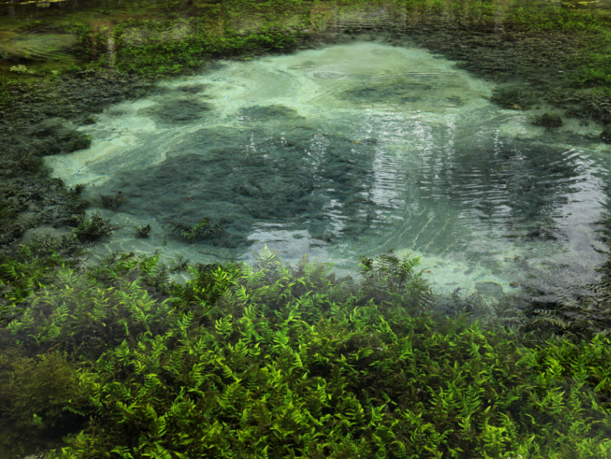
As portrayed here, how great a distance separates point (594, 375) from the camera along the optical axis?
2.48m

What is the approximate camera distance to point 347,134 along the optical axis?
541cm

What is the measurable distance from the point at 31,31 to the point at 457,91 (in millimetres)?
8647

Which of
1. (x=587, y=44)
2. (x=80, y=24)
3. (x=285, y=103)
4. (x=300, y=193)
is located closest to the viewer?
(x=300, y=193)

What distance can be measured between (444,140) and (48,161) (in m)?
4.39

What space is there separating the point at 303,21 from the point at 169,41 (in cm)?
319

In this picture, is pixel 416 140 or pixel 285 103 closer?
pixel 416 140

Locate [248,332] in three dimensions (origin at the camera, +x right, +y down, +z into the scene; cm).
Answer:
(-34, 62, 276)

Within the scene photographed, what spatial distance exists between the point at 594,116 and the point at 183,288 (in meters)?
5.46

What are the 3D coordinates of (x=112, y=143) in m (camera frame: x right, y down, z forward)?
(-2.24, -0.99, 5.33)

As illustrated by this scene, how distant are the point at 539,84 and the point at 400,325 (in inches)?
218

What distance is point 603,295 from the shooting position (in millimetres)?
3076

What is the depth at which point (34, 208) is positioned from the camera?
418 cm

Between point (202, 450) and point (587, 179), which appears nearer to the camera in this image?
point (202, 450)

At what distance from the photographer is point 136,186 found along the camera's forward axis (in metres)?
4.56

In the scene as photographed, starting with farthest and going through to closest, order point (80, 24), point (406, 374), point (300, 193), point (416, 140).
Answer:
1. point (80, 24)
2. point (416, 140)
3. point (300, 193)
4. point (406, 374)

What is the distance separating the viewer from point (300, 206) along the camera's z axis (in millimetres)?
4216

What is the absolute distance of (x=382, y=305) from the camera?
122 inches

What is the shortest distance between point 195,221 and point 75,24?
28.6 feet

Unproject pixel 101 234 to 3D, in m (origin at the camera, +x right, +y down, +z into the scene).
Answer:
(-1.70, 0.05, 3.85)

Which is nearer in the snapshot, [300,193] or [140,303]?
[140,303]

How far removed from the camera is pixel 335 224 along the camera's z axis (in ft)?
13.0

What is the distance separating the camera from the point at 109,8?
1173cm
